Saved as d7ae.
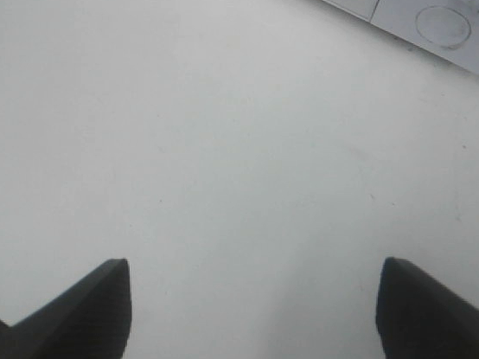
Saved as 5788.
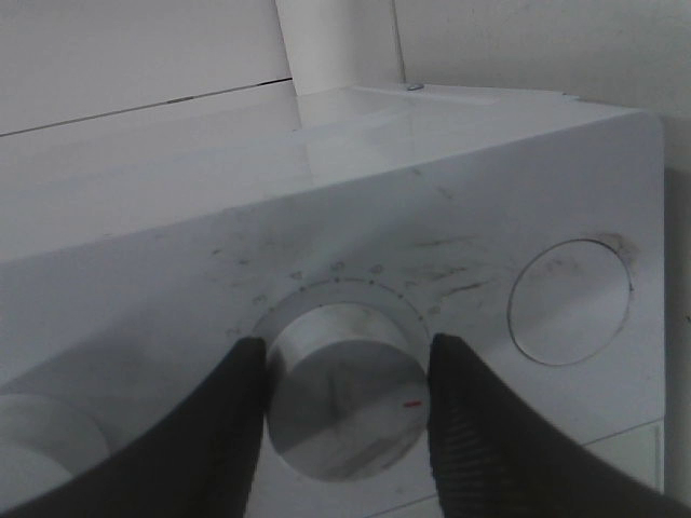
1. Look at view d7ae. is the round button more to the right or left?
right
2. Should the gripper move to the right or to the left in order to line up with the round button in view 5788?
right
